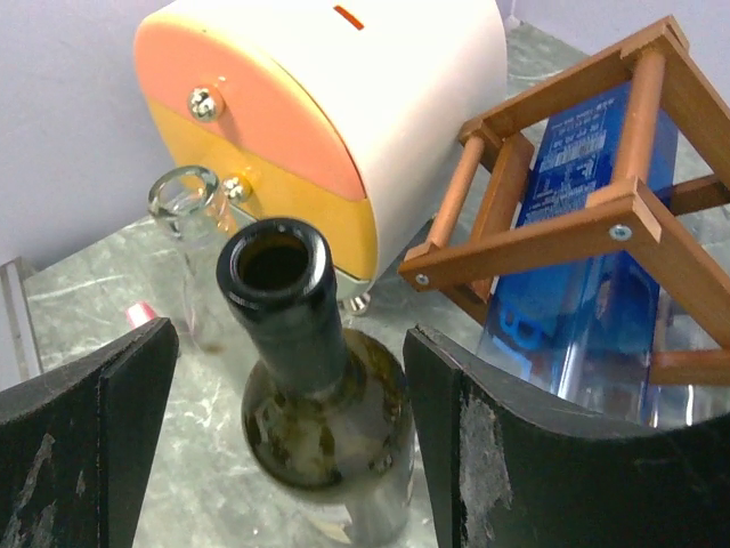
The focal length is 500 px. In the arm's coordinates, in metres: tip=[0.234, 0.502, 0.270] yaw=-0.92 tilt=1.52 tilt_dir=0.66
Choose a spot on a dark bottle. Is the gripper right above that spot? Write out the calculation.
Dark bottle: at (329, 419)
Spot straight below the gripper: (289, 333)
Gap right in the picture ≈ 0.006 m
Gap up in the picture ≈ -0.009 m
Picture right, in the arm's axes = (cos(yaw), sin(yaw)) = (cos(-0.92), sin(-0.92)) = (0.606, -0.796)
Picture up, in the arm's axes = (-sin(yaw), cos(yaw)) = (0.796, 0.606)
Move = gap right × picture right + gap up × picture up = 0.006 × (0.606, -0.796) + (-0.009) × (0.796, 0.606) = (-0.004, -0.010) m
New position = tip + move = (0.234, 0.502) + (-0.004, -0.010) = (0.230, 0.492) m
Distance to move = √((-0.004)² + (-0.010)²) = 0.011 m
Lined up (within 0.02 m)? 0.011 < 0.02, so yes
